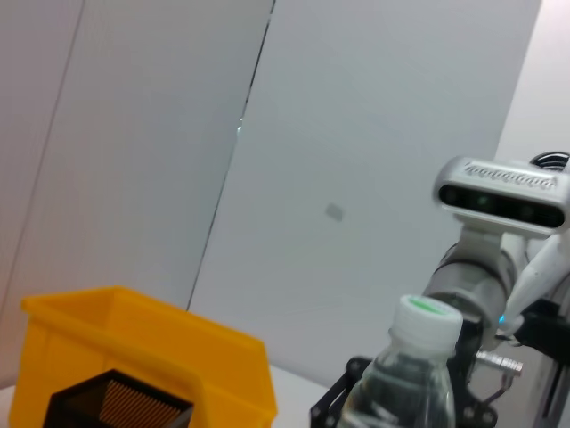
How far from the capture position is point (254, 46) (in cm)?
86.4

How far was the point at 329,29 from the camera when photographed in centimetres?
85.6

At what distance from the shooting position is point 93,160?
1.957 ft

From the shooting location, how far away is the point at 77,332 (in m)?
0.457

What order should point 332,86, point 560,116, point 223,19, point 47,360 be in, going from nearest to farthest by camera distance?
point 47,360 → point 223,19 → point 332,86 → point 560,116

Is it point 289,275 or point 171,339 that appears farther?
point 289,275

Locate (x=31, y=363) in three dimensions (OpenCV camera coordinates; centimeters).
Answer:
(-21.5, 12.8, 47.7)

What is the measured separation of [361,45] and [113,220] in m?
0.462

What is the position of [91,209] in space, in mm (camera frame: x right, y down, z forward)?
(-212, -8, 617)

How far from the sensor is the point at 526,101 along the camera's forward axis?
2.371 meters

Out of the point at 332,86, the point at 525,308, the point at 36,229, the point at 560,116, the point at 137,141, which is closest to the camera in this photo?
the point at 36,229

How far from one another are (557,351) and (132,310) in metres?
1.695

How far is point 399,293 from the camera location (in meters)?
0.827

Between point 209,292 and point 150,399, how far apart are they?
0.507 m

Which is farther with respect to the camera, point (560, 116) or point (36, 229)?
point (560, 116)

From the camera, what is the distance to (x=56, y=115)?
1.742ft

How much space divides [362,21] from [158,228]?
0.443 meters

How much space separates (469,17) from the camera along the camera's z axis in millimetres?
805

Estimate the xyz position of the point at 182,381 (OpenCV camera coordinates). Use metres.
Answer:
(-0.075, 0.128, 0.422)

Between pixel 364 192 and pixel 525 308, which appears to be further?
pixel 525 308

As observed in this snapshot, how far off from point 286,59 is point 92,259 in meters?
0.446

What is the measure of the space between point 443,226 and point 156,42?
0.479 meters

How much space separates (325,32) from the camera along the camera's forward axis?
0.858 meters
